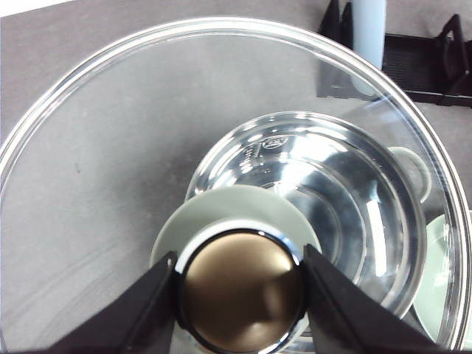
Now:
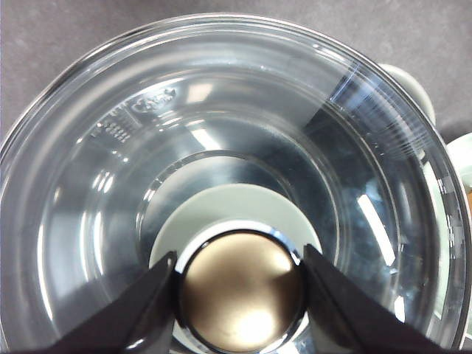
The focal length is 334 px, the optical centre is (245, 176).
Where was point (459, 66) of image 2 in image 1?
[461, 167]
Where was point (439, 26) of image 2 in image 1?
[449, 139]
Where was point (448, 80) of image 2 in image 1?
hidden
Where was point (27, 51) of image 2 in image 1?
[187, 104]
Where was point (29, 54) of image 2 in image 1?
[188, 106]
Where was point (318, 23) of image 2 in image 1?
[368, 123]
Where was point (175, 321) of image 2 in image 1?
on the gripper
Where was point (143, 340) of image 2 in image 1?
on the gripper
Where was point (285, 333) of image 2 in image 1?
on the gripper
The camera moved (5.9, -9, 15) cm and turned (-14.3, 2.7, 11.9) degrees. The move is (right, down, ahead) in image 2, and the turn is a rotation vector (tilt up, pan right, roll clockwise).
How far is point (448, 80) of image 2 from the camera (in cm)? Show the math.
Same point in image 1: hidden, so can't triangulate
Depth by eye ≈ 34.9 cm
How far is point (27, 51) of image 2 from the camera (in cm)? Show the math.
Same point in image 1: (187, 104)
Lens distortion: small
Without the rotation = (187, 104) rotated by (14.3, -2.7, -11.9) degrees = (141, 26)
Disparity in x = 141 - 27 = 114 px
Pixels from centre = 141 - 245 = -104 px
Depth = (focal length × move right - pixels from centre × move ahead) / disparity = (334 × 5.9 - (-104) × 15) / 114 = (1970.6 - (-1560)) / 114 = 3530.6 / 114 = 31.0 cm
